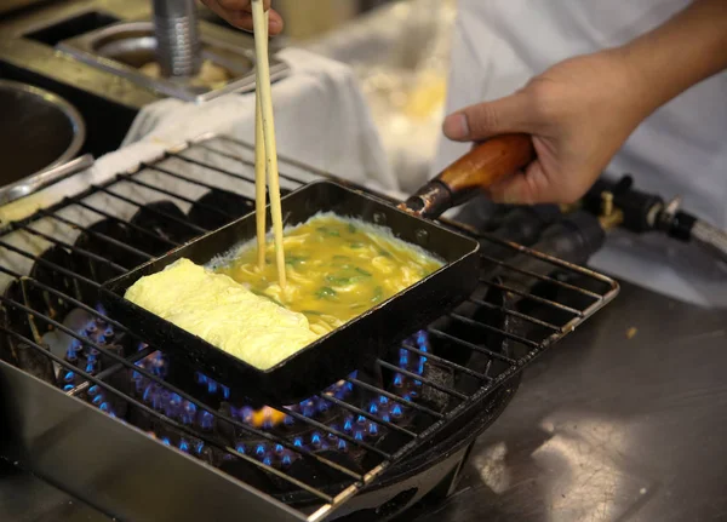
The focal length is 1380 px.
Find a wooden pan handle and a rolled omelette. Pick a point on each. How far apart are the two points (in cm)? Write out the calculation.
Wooden pan handle: pixel (471, 175), depth ≈ 120.2 cm
Rolled omelette: pixel (222, 313), depth ≈ 101.3 cm
Offset across the image ≈ 22.9 cm
Depth offset = 120.2 − 101.3 = 18.9 cm
Distance = √(offset across the image² + depth offset²) = √(22.9² + 18.9²) = 29.7 cm
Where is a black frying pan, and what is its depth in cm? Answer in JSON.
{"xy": [353, 332], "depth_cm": 99.7}
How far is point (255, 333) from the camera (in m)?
0.986
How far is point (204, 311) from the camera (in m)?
1.015
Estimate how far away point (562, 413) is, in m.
1.185
